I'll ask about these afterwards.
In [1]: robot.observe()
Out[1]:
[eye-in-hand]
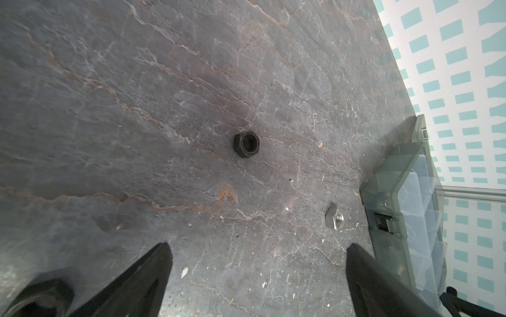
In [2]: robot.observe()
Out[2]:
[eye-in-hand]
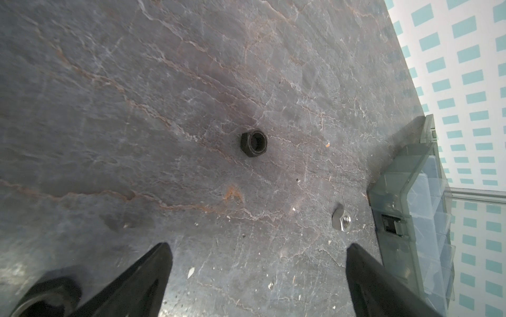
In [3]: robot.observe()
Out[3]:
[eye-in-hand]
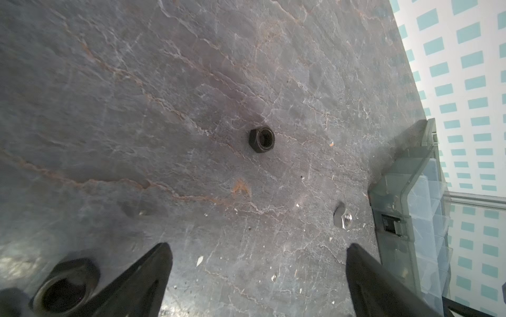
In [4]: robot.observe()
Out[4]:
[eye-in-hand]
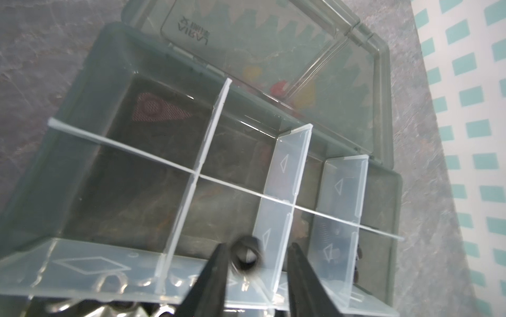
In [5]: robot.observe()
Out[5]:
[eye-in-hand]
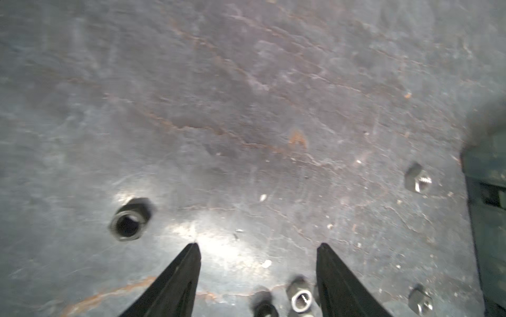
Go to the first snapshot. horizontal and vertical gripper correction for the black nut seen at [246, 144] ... 0.7 cm to the left / 2.4 cm up
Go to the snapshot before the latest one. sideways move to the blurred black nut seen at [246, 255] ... 0.7 cm to the left
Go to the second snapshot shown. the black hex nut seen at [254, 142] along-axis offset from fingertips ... 8.2 cm
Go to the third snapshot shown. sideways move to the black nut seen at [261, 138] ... 0.7 cm to the right
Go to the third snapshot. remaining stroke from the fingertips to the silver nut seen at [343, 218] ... 10.2 cm
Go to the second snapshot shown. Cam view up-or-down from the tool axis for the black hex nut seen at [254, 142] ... up
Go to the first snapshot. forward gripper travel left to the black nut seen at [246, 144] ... 8.2 cm
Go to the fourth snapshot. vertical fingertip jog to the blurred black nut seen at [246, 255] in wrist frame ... 5.0 cm down
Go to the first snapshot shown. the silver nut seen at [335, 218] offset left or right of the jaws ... 10.1 cm to the right
